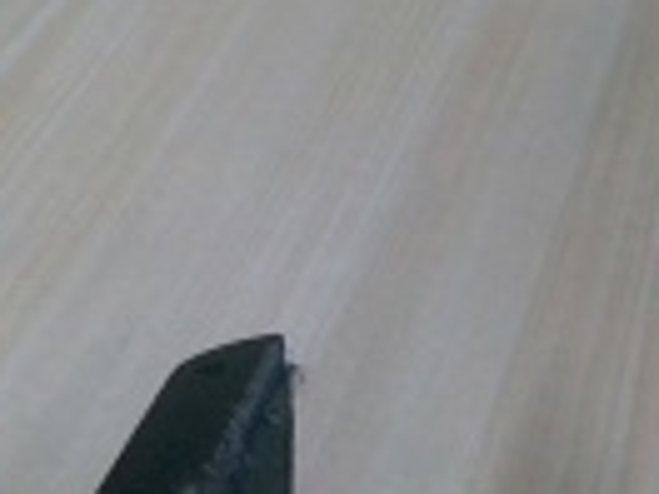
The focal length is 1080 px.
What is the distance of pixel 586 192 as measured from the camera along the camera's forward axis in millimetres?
209

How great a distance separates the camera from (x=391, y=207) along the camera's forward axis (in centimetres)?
20.8

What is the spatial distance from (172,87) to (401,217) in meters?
0.059

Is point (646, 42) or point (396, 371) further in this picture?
point (646, 42)

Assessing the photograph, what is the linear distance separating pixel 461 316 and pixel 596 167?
4.7cm

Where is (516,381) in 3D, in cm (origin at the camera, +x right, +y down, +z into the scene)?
(3.2, 2.3, 18.1)

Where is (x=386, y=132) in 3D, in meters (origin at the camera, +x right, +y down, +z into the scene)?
(0.012, -0.023, 0.221)

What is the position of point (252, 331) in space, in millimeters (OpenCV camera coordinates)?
(-13, 15, 190)

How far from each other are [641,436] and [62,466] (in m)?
0.094

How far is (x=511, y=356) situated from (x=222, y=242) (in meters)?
0.058

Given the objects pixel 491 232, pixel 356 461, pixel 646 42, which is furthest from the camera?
pixel 646 42

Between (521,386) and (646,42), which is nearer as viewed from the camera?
(521,386)

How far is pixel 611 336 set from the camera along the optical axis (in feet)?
0.611

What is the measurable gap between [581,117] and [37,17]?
0.121 meters

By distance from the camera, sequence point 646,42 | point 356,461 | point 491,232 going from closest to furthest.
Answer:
point 356,461, point 491,232, point 646,42

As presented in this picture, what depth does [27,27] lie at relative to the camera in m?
0.246

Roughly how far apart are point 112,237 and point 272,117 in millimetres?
42

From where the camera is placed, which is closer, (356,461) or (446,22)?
(356,461)

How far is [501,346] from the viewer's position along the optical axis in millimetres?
186

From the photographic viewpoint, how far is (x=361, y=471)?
0.171m

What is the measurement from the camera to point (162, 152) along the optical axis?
0.721ft

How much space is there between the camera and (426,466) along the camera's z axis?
0.171 m

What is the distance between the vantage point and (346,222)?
0.676 feet
